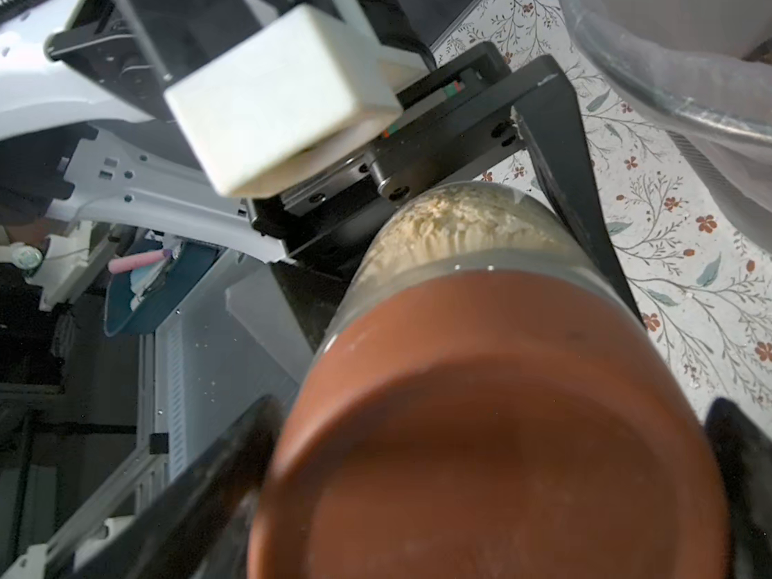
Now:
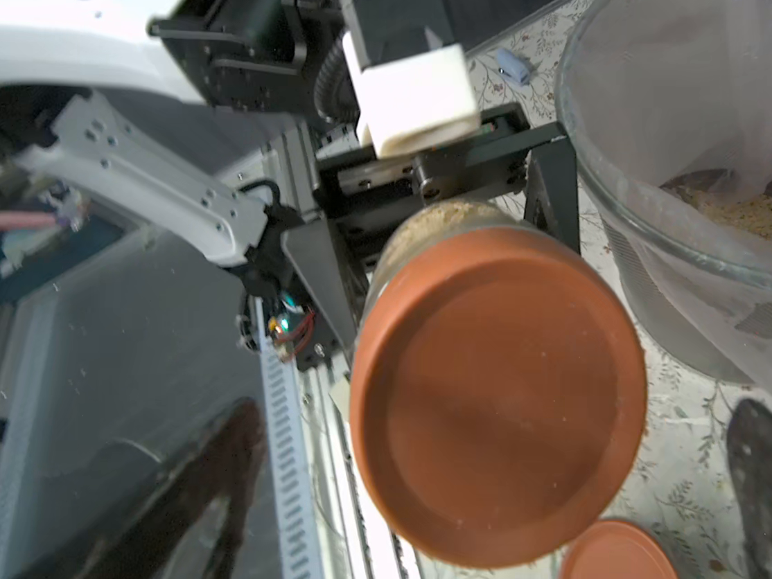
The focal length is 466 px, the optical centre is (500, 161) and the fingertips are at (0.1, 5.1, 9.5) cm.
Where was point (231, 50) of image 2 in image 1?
[133, 50]
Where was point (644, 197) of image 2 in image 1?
[692, 71]
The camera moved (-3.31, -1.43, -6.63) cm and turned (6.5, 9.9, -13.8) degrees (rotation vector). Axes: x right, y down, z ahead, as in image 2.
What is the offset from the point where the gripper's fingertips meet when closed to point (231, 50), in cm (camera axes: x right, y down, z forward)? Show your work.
Same point in image 1: (133, 50)
Lens distortion: small
Corrected for the turn = (133, 50) rotated by (-6.5, -9.9, 13.8) degrees = (36, -14)
Parallax in x = 36 − 231 = -195 px
Pixels from centre = 36 − 500 = -464 px
Depth = (focal length × move right − pixels from centre × move ahead) / parallax = (466 × (-3.31) − (-464) × (-6.63)) / (-195) = (-1542.46 − 3076.32) / (-195) = -4618.78 / (-195) = 23.7 cm
Right of the camera ≈ -13.6 cm
Down from the camera ≈ -5.3 cm
Offset = (right, down, depth) − fingertips = (-13.6, -5.3, 23.7) − (0.1, 5.1, 9.5) = (-13.7, -10.4, 14.2) cm
Between the fingers? no
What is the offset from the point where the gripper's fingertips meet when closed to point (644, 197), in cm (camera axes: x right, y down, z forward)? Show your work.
Same point in image 1: (692, 71)
Lens distortion: small
Corrected for the turn = (692, 71) rotated by (-6.5, -9.9, 13.8) degrees = (611, 164)
Parallax in x = 611 − 644 = -33 px
Pixels from centre = 611 − 500 = 111 px
Depth = (focal length × move right − pixels from centre × move ahead) / parallax = (466 × (-3.31) − 111 × (-6.63)) / (-33) = (-1542.46 − (-735.93)) / (-33) = -806.53 / (-33) = 24.4 cm
Right of the camera = (x − centre x) × depth / focal length = (644 − 500) × 24.4 / 466 = 7.5 cm
Down from the camera = (y − centre y) × depth / focal length = (197 − 161) × 24.4 / 466 = 1.9 cm
Offset = (right, down, depth) − fingertips = (7.5, 1.9, 24.4) − (0.1, 5.1, 9.5) = (7.4, -3.2, 14.9) cm
Between the fingers? no
